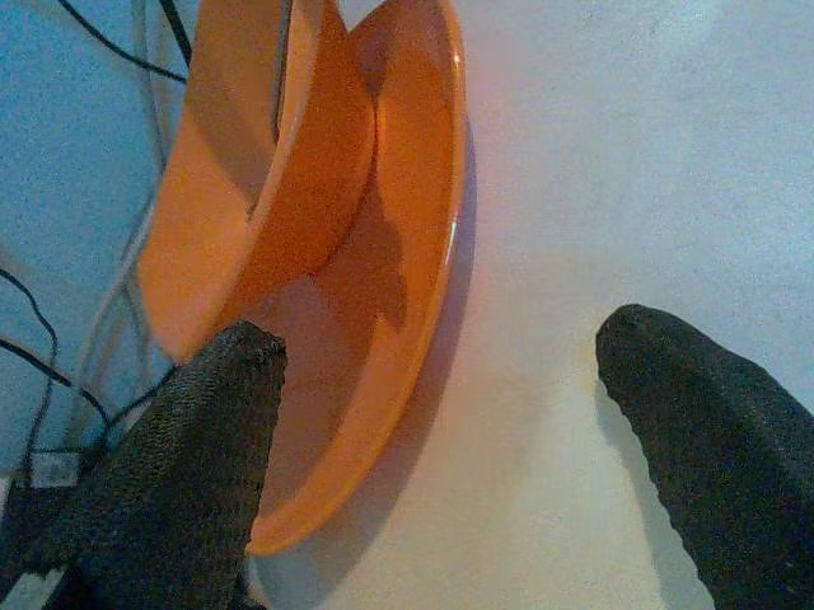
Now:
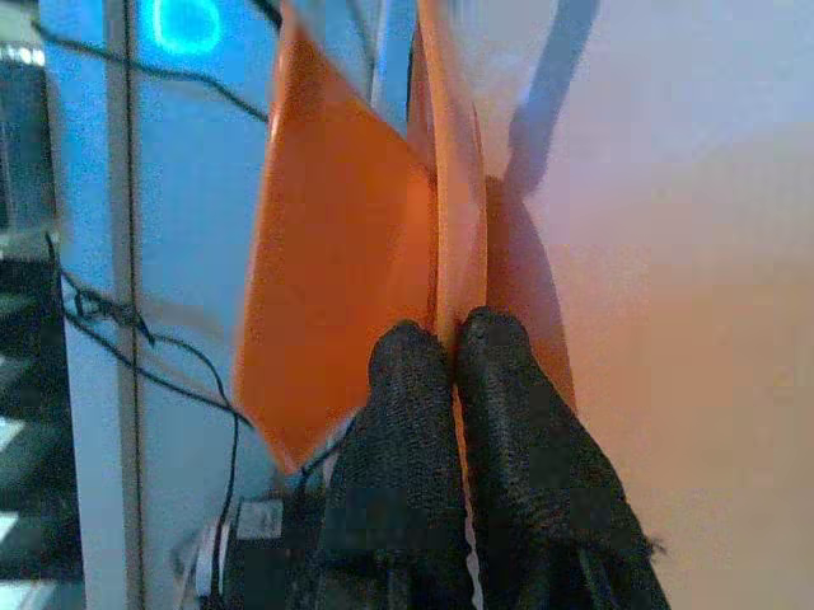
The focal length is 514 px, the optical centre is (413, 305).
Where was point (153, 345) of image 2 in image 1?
out of view
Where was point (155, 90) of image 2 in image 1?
out of view
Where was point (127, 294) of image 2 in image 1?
out of view
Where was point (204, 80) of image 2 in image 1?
out of view
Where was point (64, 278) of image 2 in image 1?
out of view
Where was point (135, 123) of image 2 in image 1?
out of view
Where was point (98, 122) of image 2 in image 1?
out of view
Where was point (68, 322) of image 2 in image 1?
out of view
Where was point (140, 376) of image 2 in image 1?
out of view
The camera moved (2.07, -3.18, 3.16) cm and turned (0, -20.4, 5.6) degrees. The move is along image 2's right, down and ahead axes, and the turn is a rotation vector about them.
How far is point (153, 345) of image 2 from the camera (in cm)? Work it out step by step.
Match in image 1: out of view, so can't triangulate
Estimated depth ~ 38.8 cm
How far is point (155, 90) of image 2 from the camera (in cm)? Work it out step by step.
Match in image 1: out of view, so can't triangulate
Estimated depth ~ 32.8 cm
